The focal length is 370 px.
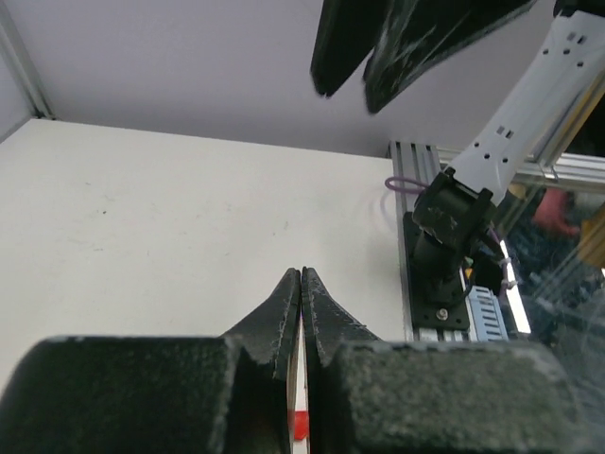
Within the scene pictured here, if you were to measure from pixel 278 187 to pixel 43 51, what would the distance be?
521mm

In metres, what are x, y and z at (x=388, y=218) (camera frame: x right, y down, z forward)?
(0.133, -0.020, 0.579)

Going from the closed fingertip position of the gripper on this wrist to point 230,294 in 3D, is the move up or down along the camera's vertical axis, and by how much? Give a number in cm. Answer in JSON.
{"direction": "down", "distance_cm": 6.2}

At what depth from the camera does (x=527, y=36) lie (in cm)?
57.6

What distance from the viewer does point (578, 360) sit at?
434 millimetres

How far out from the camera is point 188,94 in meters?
0.709

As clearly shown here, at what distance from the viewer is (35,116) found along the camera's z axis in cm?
75.4

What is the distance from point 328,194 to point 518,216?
1.036ft

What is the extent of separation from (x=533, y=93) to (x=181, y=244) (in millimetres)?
456

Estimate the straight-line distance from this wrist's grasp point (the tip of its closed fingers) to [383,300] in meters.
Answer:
0.349

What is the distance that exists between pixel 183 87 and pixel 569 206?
0.727 meters

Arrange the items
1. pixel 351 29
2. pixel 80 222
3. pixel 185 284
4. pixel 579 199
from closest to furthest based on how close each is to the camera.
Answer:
pixel 351 29, pixel 185 284, pixel 80 222, pixel 579 199

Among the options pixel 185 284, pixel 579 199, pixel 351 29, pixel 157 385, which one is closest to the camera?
pixel 157 385

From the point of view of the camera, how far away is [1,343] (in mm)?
406

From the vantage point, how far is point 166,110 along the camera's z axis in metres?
0.739

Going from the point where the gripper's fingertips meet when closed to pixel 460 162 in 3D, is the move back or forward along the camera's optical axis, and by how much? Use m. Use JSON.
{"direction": "forward", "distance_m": 0.254}

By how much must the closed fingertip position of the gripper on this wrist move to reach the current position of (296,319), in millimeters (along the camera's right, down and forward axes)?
(-2, 4, -56)

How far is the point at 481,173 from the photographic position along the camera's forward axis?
390mm

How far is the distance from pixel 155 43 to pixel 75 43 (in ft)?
0.505

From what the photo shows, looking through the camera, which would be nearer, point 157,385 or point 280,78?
point 157,385

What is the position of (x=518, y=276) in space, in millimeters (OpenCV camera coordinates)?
(303, 64, 516)

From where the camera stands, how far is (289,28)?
23.90 inches

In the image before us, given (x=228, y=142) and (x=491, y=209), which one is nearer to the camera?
(x=491, y=209)

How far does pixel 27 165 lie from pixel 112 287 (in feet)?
1.063

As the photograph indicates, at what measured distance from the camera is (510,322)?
1.527ft

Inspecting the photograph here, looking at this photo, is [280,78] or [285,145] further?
[285,145]

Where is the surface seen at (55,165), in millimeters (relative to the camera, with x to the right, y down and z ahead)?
(-419, -111, 620)
